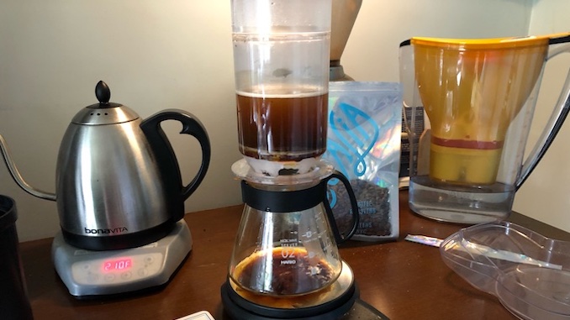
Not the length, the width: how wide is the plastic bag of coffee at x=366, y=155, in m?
About 0.100 meters, judging by the image.
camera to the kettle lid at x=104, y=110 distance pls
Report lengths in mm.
Roughly 801 millimeters from the viewpoint.
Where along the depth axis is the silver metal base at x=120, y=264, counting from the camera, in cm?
That's 78.5 centimeters.
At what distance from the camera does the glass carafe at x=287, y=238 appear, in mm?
Close to 743 millimeters.
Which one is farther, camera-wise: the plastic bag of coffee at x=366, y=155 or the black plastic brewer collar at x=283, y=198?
It would be the plastic bag of coffee.
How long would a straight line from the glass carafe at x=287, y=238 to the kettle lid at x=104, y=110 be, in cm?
The distance is about 26.8 centimeters.
